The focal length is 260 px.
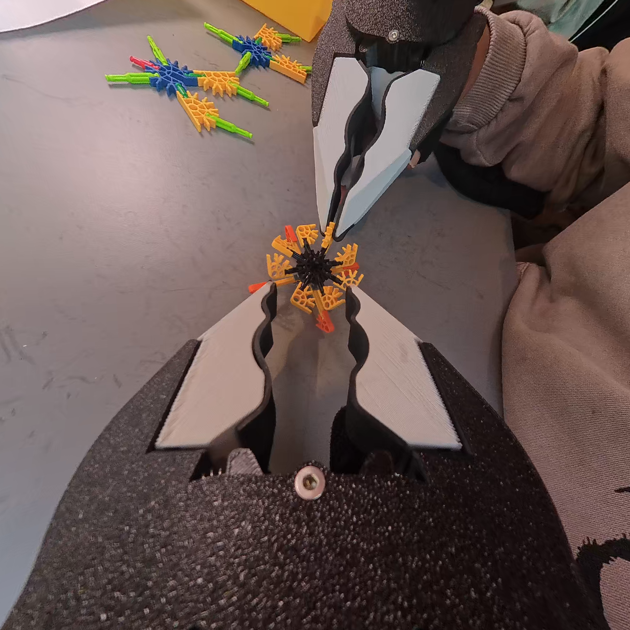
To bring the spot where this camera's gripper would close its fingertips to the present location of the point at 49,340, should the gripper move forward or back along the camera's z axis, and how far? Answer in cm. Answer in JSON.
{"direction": "back", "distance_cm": 2.2}

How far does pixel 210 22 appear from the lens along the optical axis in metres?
0.266

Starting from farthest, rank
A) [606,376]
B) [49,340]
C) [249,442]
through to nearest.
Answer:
1. [606,376]
2. [49,340]
3. [249,442]

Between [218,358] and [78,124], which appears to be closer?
[218,358]

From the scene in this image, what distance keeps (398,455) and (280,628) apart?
0.039 metres

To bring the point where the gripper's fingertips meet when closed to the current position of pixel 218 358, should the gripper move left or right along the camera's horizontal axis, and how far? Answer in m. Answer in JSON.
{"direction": "left", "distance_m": 0.032}

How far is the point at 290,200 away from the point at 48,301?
16.6 centimetres

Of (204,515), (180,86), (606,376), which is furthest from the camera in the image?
(180,86)

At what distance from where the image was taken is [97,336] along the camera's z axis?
0.451 ft

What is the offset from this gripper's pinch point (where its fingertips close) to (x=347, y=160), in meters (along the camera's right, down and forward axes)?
(0.021, -0.085, 0.017)

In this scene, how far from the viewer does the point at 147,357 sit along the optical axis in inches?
5.57

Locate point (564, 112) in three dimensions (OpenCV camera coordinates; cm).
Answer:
(24.0, -19.5, 25.5)

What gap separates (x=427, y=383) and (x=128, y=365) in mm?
143

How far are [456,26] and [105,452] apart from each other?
23.7 cm

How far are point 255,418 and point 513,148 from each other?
1.213ft

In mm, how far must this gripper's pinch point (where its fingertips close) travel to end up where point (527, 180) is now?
311

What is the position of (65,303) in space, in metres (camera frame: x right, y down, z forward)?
(-0.131, -0.006, 0.138)

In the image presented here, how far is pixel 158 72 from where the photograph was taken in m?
0.211

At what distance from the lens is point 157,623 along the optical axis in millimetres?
37

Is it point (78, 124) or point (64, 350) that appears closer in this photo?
point (64, 350)

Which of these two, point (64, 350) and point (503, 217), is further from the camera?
point (503, 217)

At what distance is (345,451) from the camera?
155mm

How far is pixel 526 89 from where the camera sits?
23.3 cm

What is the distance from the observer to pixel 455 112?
24.7 cm

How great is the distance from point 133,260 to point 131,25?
235 mm

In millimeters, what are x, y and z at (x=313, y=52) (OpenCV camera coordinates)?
(-1, -307, 309)

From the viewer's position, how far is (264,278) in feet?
0.595
